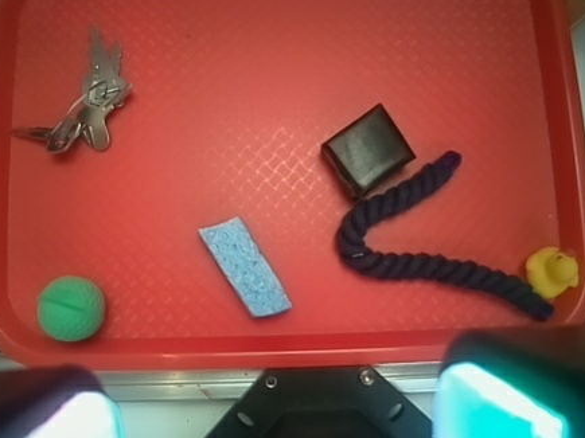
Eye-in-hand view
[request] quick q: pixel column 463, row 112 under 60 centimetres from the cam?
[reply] Yes
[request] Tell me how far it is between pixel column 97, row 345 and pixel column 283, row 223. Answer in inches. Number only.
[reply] 5.6
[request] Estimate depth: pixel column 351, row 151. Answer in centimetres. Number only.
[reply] 28.5
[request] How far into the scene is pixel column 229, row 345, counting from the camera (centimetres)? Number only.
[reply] 27.5
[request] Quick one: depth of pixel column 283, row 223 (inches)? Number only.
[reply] 11.6
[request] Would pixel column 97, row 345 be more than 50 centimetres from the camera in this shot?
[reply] No
